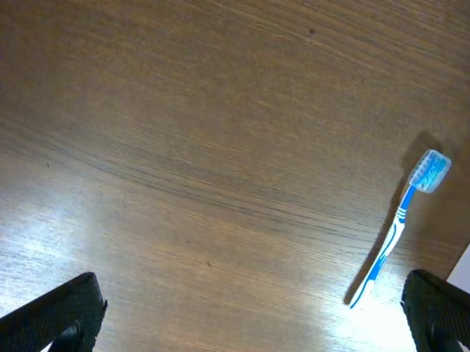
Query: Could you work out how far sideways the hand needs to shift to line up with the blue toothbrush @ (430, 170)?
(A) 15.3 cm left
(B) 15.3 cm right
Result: B
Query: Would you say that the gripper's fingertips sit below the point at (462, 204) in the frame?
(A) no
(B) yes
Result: B
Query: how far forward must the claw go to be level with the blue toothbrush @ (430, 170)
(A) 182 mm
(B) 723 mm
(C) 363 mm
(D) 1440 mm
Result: A
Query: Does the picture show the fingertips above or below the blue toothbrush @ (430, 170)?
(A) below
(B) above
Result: A
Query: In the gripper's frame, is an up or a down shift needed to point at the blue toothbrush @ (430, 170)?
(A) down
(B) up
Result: A
